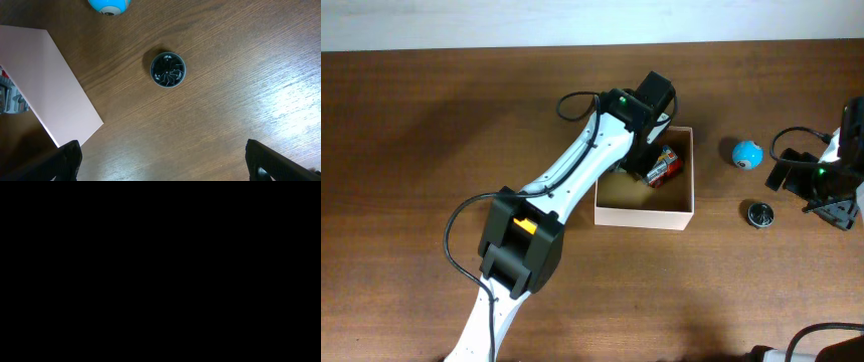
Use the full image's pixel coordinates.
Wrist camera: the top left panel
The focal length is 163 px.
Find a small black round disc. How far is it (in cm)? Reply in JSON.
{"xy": [168, 69], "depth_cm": 23.8}
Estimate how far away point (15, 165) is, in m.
0.31
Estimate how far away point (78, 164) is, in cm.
9.3
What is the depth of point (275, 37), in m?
0.23
